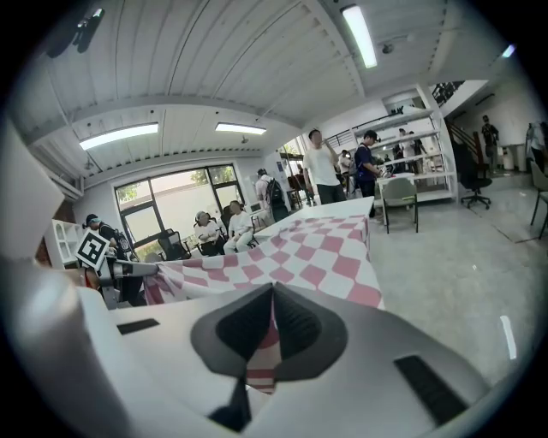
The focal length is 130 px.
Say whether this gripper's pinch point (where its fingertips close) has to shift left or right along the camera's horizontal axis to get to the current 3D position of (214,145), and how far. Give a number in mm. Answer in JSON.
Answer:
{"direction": "left", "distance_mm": 1700}

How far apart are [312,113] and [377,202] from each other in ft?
9.617

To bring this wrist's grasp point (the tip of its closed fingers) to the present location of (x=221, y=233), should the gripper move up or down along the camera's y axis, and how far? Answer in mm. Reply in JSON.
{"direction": "down", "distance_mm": 207}

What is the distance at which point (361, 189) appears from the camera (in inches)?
81.82

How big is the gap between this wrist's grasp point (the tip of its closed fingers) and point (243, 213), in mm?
2340

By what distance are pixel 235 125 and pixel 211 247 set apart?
7.697 feet

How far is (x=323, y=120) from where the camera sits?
294.5 centimetres

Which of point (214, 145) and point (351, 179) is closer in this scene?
point (351, 179)

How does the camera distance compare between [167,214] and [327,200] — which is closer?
[327,200]

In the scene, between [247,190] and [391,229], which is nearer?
[391,229]

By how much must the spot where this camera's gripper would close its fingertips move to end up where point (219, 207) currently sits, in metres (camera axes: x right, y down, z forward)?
(-1.747, -0.468, 3.672)

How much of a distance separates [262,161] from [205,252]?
4.029 m

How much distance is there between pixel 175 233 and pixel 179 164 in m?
1.813

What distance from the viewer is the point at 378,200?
2.814m

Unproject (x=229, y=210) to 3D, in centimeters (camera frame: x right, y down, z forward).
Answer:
(-93.6, -20.1, 250.4)

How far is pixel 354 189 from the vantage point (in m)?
2.107

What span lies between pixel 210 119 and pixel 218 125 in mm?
474

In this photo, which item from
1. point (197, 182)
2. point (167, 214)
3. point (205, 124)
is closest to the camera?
point (205, 124)

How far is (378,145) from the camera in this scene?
201.8 centimetres

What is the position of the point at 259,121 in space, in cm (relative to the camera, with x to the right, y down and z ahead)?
(-40.6, -245.4, 271.2)

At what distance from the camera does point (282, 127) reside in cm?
319.6

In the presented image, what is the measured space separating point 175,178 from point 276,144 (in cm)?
337.8

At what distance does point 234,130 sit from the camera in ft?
7.219

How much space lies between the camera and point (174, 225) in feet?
9.419

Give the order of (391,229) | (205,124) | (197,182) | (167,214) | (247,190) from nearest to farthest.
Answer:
(391,229) → (205,124) → (167,214) → (197,182) → (247,190)

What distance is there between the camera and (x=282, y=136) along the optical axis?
151.39 inches

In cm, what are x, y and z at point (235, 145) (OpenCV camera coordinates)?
(-126.5, -235.4, 359.9)
